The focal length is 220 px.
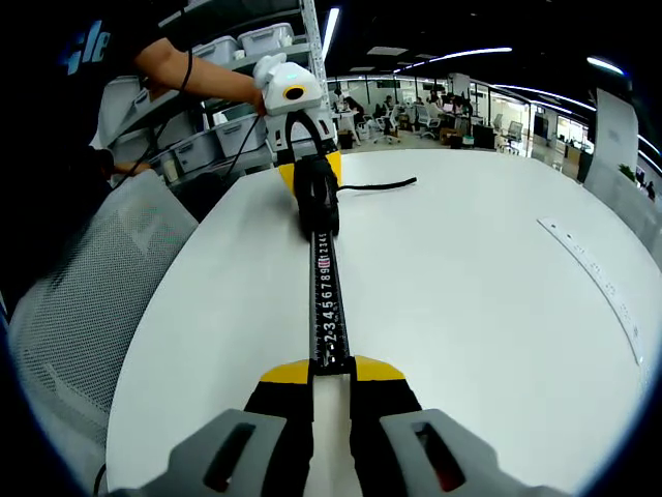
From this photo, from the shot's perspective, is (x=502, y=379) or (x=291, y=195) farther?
(x=291, y=195)

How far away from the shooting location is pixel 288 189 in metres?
0.410

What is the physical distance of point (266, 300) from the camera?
19.3 centimetres

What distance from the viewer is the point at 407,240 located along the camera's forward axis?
9.25 inches

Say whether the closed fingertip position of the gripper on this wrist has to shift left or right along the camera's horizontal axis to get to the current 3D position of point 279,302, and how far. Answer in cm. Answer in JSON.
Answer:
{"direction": "left", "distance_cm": 5.3}

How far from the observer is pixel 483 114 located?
3.735 meters

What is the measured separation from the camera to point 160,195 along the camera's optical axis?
0.299m

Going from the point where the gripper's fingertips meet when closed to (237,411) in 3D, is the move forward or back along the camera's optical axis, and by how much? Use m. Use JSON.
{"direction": "back", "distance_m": 0.071}

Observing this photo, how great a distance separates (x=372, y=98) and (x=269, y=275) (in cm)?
619.1

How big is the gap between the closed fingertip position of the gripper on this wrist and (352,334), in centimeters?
3.1

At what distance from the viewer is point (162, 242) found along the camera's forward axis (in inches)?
11.55

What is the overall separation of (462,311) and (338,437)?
13.2cm

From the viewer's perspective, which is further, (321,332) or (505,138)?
(505,138)

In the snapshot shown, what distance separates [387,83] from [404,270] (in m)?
6.454

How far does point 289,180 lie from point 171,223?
0.810 ft

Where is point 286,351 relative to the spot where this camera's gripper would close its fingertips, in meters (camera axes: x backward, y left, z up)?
(-0.024, 0.040, -0.009)

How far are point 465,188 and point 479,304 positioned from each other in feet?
0.877

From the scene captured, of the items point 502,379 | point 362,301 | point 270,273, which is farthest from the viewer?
point 270,273

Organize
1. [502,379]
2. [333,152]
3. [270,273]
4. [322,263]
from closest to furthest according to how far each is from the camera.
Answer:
[502,379] < [322,263] < [270,273] < [333,152]

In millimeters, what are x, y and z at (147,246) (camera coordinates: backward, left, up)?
(-260, 304, 15)

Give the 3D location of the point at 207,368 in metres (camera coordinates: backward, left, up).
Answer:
(-0.139, 0.103, -0.091)

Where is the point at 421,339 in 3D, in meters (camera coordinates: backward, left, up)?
(-0.142, -0.063, -0.060)

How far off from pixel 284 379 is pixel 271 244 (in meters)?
0.202

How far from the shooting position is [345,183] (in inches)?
15.40

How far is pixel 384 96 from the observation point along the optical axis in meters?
4.586

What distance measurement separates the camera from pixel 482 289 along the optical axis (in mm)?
165

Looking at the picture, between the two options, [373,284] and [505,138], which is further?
[505,138]
